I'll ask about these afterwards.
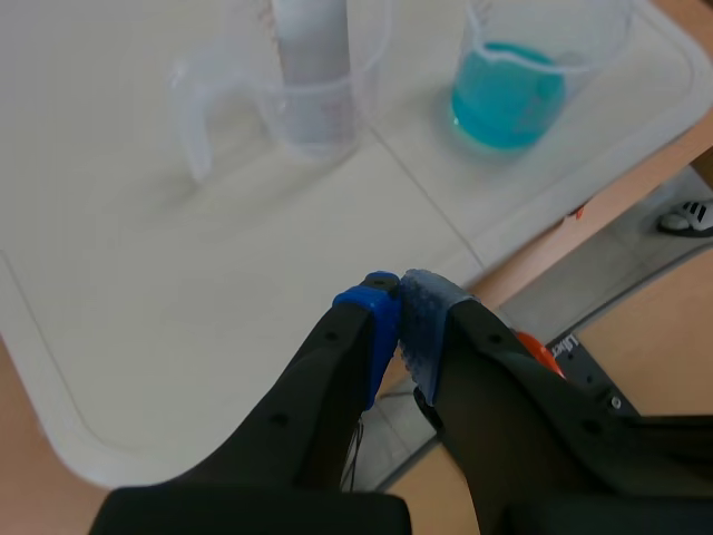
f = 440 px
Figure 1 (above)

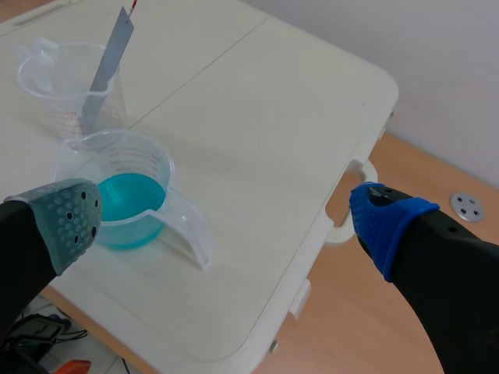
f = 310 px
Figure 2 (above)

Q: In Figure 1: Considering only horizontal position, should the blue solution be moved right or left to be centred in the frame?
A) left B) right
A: A) left
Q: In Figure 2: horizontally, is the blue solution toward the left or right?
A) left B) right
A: A) left
